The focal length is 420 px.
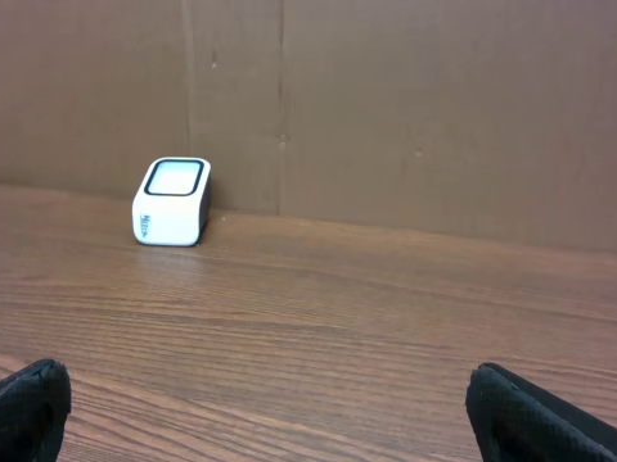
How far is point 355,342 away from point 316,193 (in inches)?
11.49

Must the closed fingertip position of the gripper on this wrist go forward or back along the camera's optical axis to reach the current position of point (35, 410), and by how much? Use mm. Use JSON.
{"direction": "back", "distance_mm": 17}

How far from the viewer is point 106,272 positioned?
18.85 inches

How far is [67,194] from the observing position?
27.78 inches

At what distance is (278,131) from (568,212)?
1.342 feet

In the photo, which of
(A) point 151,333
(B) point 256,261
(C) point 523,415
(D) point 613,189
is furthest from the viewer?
(D) point 613,189

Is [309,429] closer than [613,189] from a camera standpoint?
Yes

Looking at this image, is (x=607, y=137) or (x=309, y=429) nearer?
(x=309, y=429)

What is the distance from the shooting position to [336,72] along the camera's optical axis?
1.843 ft

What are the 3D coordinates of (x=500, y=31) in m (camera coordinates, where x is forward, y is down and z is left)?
(0.510, -0.236, -0.226)

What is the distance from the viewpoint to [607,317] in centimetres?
45.8

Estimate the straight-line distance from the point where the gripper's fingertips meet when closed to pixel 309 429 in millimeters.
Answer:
239

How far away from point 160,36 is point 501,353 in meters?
0.58

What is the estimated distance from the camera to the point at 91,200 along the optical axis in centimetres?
68.5

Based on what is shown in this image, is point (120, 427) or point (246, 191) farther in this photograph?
point (246, 191)

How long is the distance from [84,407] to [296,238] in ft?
1.15

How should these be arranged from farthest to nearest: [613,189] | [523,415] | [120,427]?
[613,189] → [120,427] → [523,415]

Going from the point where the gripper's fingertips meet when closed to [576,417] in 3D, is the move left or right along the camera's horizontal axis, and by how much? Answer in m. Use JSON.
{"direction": "right", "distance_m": 0.052}

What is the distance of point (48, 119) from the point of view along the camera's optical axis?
0.68m

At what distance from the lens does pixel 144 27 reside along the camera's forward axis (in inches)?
22.87

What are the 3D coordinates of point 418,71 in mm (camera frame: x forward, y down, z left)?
(544, -204, -139)

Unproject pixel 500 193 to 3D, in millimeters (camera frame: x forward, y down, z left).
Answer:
(589, -51, -259)

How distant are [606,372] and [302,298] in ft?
0.91

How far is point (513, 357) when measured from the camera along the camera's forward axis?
39.4cm

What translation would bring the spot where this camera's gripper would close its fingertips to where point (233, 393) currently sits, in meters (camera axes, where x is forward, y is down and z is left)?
(0.235, 0.096, 0.052)

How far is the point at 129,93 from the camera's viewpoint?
24.71 inches

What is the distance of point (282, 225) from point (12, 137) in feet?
1.73
